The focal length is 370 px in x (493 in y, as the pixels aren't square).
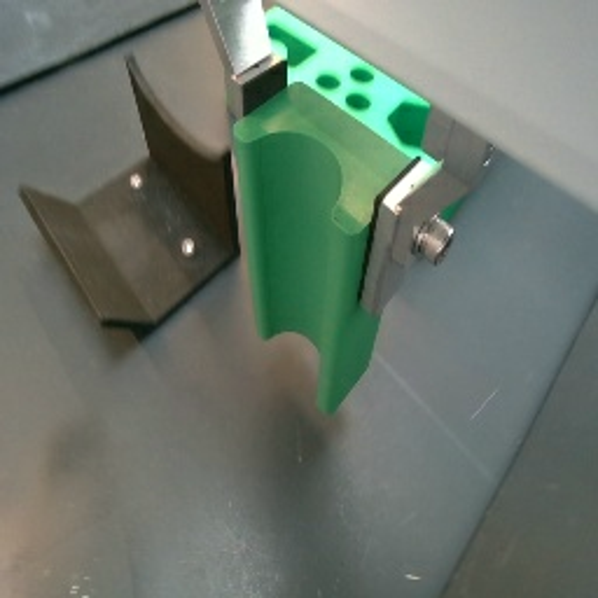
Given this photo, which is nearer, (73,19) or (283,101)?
(283,101)

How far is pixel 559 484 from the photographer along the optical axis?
0.620ft

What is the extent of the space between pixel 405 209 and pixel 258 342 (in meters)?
0.164

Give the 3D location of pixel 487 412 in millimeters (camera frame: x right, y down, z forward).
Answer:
(126, 54, 235)

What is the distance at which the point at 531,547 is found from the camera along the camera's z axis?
0.175 meters

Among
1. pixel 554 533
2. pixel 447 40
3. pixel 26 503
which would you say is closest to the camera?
pixel 447 40

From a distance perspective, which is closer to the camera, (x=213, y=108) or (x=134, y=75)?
(x=134, y=75)

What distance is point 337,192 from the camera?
131mm

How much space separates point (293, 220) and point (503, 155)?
0.297 meters

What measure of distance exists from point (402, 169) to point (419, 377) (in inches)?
5.95

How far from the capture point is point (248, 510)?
205 mm

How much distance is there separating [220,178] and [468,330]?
19.2 centimetres

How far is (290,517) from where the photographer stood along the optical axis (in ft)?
0.669

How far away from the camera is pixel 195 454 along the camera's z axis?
0.218 metres

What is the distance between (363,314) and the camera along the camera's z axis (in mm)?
150

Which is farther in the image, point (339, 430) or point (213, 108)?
point (213, 108)

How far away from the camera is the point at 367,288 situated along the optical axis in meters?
0.129

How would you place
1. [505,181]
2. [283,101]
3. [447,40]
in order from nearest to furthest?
[447,40]
[283,101]
[505,181]

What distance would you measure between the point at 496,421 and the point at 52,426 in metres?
0.278

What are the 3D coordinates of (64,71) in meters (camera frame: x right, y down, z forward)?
(-0.249, -0.189, 0.395)

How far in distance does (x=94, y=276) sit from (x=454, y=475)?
24.6 cm

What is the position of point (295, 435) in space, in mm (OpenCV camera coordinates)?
(2, 62, 225)

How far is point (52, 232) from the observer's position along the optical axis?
24.5 centimetres
